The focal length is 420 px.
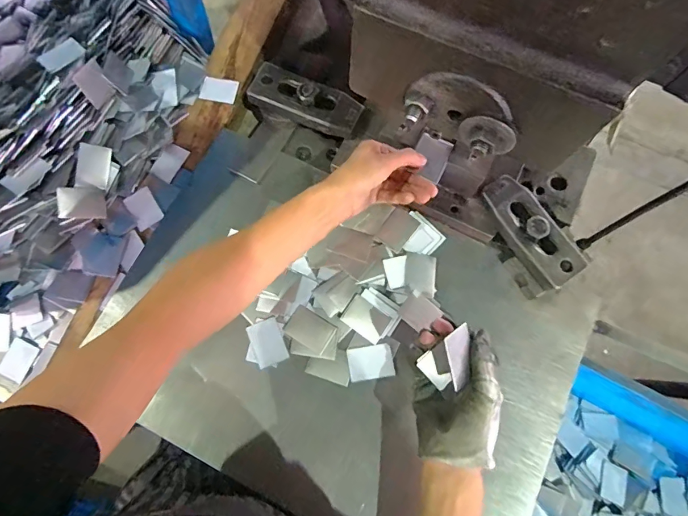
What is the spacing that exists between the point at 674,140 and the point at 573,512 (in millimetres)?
1572

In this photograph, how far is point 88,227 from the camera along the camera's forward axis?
49.5cm

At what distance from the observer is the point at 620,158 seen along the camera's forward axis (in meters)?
1.468

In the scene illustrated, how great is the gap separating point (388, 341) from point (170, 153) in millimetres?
354

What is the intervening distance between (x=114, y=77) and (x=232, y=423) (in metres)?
0.437

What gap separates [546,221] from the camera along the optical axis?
1.502ft

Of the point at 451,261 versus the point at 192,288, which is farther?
the point at 451,261

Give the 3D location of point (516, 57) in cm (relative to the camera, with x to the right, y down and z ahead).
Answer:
(9.9, -11.5, 24.5)

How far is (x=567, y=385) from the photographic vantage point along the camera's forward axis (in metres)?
0.461

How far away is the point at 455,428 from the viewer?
13.46 inches

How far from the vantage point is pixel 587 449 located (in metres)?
0.602

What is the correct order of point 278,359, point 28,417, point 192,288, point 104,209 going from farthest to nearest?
point 104,209
point 278,359
point 192,288
point 28,417

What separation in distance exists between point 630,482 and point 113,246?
74.9 centimetres

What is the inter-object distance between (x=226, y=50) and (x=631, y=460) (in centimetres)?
80.6

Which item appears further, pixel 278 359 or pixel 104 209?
pixel 104 209

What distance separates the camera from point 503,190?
472 millimetres

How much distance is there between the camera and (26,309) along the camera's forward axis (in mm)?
499

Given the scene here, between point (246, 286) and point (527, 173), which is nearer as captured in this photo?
point (246, 286)

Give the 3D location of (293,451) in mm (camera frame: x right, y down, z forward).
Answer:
(-53, 200, 429)

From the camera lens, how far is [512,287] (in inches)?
19.39

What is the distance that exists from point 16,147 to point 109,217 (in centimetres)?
11.9

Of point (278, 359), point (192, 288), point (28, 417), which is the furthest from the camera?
point (278, 359)

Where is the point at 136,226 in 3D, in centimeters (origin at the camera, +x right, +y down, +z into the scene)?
(-25.1, -3.8, 49.5)
